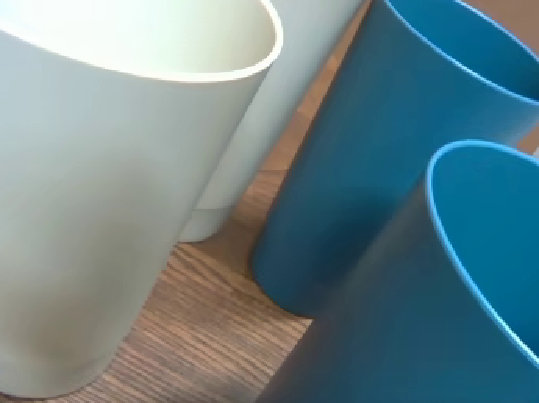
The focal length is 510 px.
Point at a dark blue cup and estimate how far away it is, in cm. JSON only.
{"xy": [442, 82], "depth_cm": 18.9}
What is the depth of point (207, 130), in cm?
12.0
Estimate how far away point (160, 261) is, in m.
0.165
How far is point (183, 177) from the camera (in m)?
0.130
